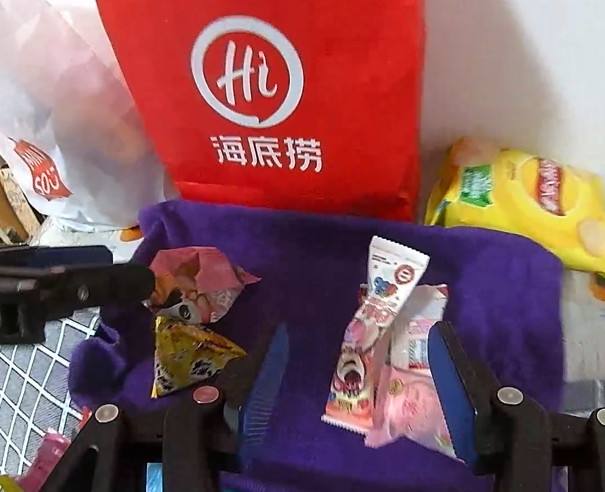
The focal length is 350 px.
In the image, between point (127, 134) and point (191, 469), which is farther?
point (127, 134)

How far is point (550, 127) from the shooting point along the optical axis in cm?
26.0

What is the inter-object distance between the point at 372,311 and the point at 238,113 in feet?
0.540

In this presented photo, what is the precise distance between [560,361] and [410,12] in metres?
0.218

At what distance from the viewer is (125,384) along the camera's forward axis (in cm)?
24.3

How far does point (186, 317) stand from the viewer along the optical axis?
8.56 inches

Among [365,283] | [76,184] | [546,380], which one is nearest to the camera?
[546,380]

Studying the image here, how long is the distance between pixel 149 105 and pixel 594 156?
0.432m

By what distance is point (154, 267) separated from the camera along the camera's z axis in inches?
8.49

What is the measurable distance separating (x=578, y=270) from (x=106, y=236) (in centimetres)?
49.6

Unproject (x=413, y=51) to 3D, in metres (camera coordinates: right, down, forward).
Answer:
(0.055, -0.104, 0.157)

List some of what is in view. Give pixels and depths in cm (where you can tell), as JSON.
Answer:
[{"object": "white-pink packet", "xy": [371, 342], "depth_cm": 19.9}, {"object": "yellow chip bag", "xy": [526, 201], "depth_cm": 24.2}, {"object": "red paper bag", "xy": [284, 83], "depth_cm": 20.3}, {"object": "white plastic bag", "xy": [48, 94]}, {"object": "purple cloth", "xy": [492, 285], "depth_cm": 22.6}, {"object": "pink packet", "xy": [410, 412], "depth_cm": 18.4}]

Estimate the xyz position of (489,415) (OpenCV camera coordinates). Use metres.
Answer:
(0.041, 0.040, 0.064)

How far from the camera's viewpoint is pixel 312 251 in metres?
0.285

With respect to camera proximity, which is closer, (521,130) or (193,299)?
(193,299)

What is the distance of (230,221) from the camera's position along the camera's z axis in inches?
11.94

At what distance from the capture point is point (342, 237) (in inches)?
10.77

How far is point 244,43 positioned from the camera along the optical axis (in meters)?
0.187
